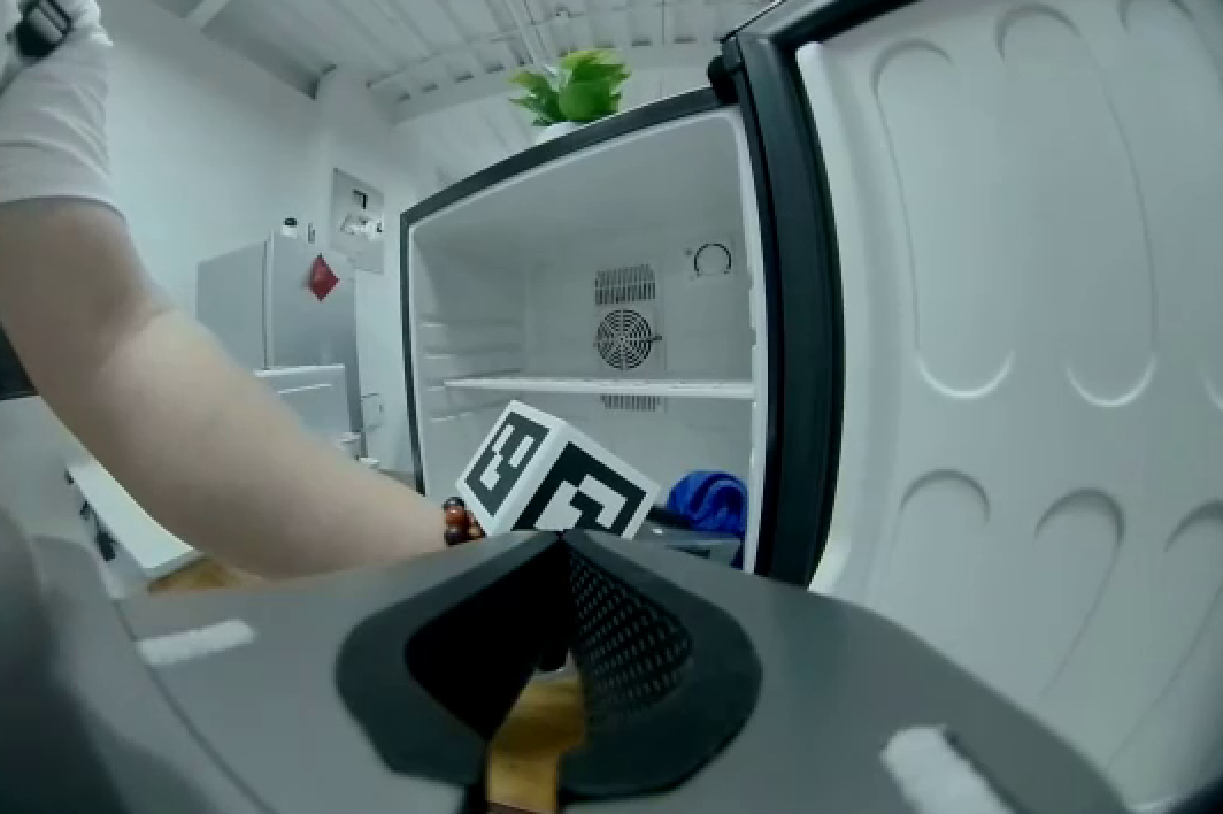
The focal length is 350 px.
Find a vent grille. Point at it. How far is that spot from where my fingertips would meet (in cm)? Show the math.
Where the fingertips would meet: pixel (541, 523), depth ~ 10.7 cm
Vent grille: pixel (631, 283), depth ~ 46.3 cm
Forward = object depth - fingertip depth = 46.3 - 10.7 = 35.6 cm
Right of the fingertips ~ 9.9 cm
Down from the fingertips ~ -15.7 cm
Straight-line distance = sqrt(forward**2 + right**2 + down**2) = sqrt(35.6**2 + 9.9**2 + (-15.7)**2) = 40.1 cm
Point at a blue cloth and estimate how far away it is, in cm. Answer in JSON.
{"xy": [706, 500], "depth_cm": 24.0}
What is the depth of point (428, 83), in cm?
204.3
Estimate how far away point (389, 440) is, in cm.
223.5
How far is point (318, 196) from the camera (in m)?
1.722
